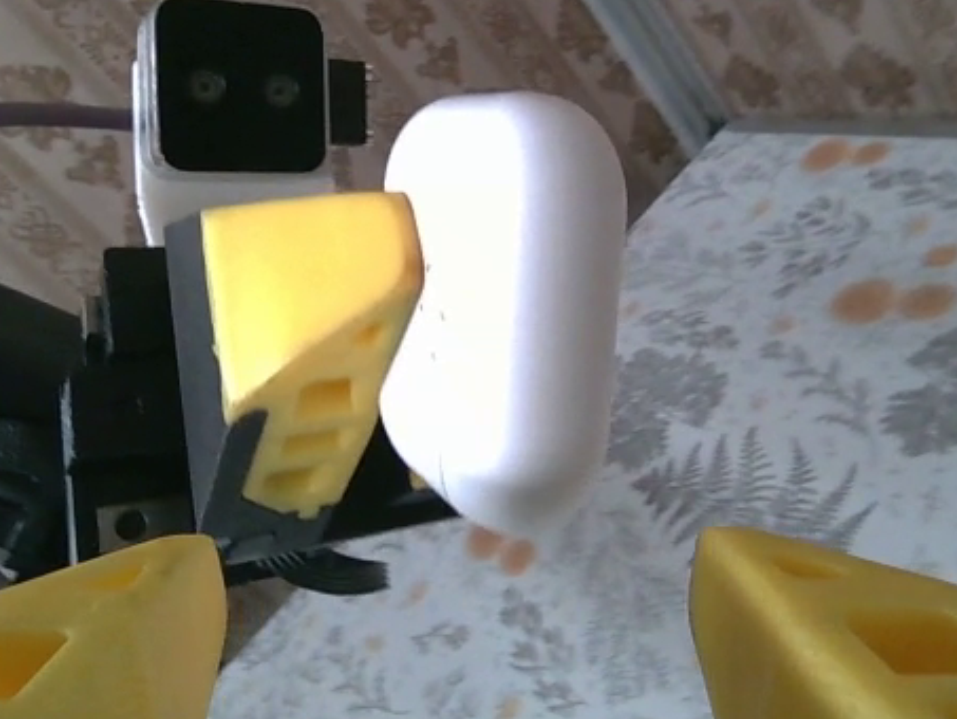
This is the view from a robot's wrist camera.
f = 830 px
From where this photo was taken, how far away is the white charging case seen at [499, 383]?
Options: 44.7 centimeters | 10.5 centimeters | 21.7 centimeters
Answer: 10.5 centimeters
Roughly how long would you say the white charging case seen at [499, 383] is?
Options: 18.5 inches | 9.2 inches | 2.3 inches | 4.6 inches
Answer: 2.3 inches
